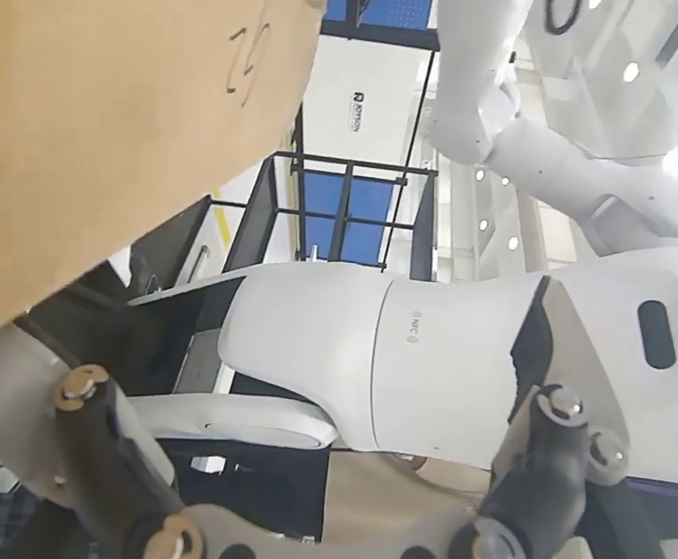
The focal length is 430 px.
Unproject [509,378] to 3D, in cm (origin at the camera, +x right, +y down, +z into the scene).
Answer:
(17.1, 9.9, 43.5)

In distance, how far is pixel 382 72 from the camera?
127.96 inches

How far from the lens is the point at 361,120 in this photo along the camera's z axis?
363.4cm

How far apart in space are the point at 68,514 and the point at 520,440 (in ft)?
0.281

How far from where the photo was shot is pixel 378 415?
476 mm

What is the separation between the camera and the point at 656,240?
1.708 feet

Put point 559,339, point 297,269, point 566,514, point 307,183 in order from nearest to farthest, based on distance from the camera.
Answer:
point 566,514 → point 559,339 → point 297,269 → point 307,183

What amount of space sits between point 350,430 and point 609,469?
43.8 centimetres

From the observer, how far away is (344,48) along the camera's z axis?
314.6 cm

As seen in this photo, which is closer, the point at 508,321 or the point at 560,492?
the point at 560,492

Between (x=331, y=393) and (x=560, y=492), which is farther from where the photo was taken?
(x=331, y=393)

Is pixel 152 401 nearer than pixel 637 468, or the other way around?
pixel 637 468

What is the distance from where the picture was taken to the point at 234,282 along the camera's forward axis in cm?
64.8

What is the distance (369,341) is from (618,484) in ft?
1.319

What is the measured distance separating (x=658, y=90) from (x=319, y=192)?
3.576 m

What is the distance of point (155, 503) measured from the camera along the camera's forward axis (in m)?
0.065

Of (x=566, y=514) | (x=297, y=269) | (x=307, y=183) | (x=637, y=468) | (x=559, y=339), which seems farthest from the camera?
(x=307, y=183)

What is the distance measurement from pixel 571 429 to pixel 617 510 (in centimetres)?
1.6

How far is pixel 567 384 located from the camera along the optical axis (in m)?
0.093

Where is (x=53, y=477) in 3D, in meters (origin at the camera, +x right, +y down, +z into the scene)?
(-0.052, 0.036, 0.076)

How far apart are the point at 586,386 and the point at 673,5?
217.85 inches

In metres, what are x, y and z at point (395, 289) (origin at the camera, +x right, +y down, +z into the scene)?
(0.068, 0.012, 0.526)

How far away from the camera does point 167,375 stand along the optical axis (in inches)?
26.97
